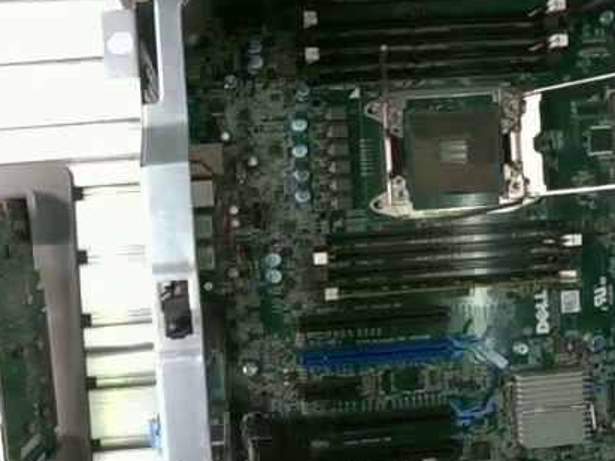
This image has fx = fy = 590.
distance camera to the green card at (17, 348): 11.3 in.
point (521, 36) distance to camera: 14.4 in.
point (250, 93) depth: 13.7 in.
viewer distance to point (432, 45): 14.3 in.
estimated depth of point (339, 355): 13.7 in.
